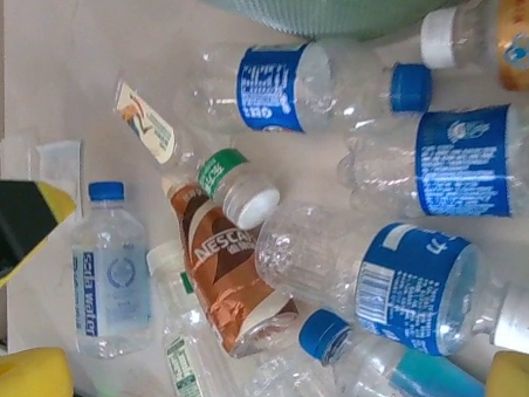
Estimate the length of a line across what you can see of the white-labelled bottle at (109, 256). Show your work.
True size: about 16.1 cm
Opposite edges: (106, 181), (115, 356)
Apparent size = sqrt((115 - 106)^2 + (356 - 181)^2) = 175 px
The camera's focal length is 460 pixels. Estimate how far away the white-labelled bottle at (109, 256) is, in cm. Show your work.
Distance from the camera = focal length * true size / apparent size = 460 * 16.1 / 175 = 42.3 cm
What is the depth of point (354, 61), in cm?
26.7
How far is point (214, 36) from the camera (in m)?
0.388
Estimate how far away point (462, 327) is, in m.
0.222
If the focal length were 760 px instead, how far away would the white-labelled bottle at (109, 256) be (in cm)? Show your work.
Distance from the camera = focal length * true size / apparent size = 760 * 16.1 / 175 = 69.9 cm
